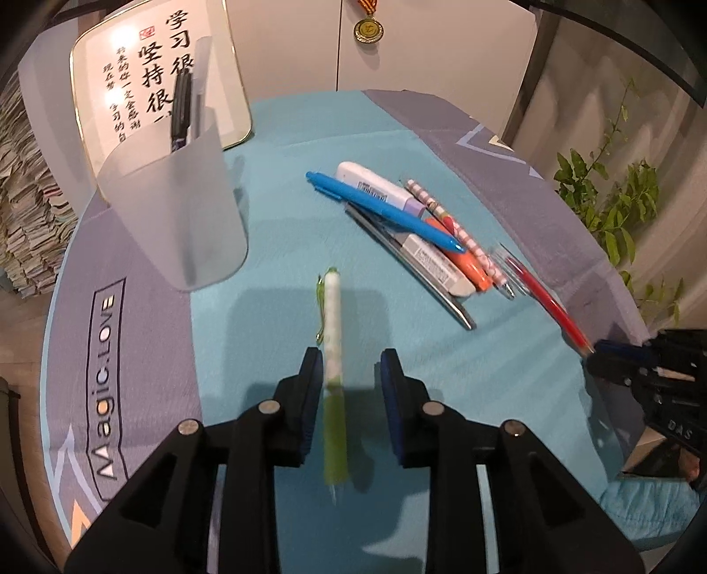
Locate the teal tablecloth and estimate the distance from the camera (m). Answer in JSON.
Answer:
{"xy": [283, 186], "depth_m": 0.214}

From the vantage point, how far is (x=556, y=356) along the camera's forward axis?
0.483 ft

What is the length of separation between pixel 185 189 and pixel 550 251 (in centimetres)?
27.8

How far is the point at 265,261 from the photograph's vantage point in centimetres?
17.3

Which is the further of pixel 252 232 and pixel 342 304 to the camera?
pixel 252 232

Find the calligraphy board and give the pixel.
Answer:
[155,75]

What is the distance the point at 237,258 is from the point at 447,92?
69.5 cm

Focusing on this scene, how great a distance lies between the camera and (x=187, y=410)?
0.379ft

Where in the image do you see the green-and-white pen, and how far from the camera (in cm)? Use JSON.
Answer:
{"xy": [332, 349], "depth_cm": 13.7}

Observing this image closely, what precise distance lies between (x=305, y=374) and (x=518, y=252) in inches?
7.62

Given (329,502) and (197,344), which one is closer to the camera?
(329,502)

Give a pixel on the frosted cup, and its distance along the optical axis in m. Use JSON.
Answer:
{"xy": [175, 212], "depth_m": 0.106}

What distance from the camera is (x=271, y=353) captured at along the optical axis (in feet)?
0.459

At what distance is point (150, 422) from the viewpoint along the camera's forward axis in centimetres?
10.7

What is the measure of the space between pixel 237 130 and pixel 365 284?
0.231 metres

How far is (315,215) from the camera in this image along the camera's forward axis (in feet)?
0.647

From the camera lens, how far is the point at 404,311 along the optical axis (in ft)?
0.525

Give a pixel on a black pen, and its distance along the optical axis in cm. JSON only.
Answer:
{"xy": [181, 111], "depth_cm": 10.4}

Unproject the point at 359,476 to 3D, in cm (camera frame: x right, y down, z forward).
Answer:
(0.2, 9.1, 10.8)

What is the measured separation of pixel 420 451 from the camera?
0.216 feet

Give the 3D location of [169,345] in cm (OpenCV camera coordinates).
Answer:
(-11.4, 3.5, 13.5)

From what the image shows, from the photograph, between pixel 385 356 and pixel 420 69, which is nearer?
pixel 385 356
